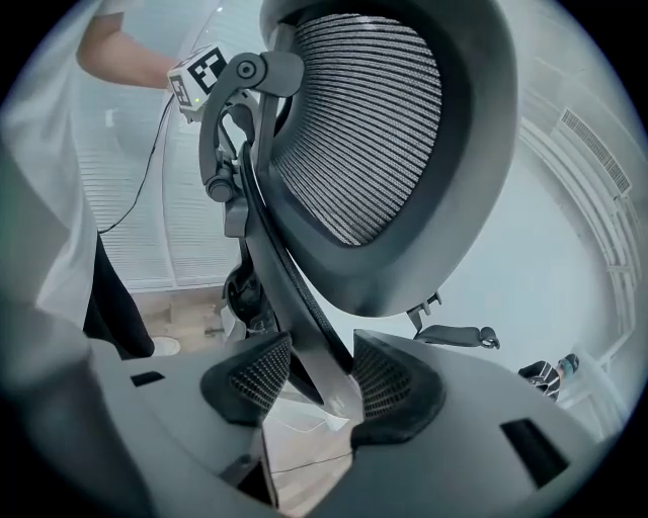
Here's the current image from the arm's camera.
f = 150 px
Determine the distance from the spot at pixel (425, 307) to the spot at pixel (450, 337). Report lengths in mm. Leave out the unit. 346
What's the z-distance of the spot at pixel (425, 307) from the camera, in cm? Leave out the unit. 103.1
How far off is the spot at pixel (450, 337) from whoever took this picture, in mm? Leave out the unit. 933
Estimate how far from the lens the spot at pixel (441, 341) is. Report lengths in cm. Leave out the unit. 94.3
